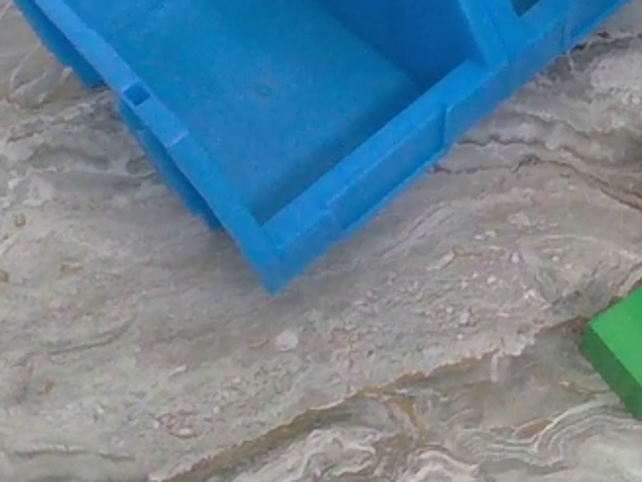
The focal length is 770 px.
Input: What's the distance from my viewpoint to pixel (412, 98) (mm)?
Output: Estimated at 413 millimeters.
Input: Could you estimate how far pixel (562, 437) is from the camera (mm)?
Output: The depth is 329 millimeters.
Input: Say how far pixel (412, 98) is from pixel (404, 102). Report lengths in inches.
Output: Looks like 0.2 inches.
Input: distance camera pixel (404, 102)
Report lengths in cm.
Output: 41.3 centimeters from the camera.
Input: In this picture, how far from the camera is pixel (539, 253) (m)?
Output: Approximately 0.366 meters.
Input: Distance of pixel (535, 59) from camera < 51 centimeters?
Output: Yes
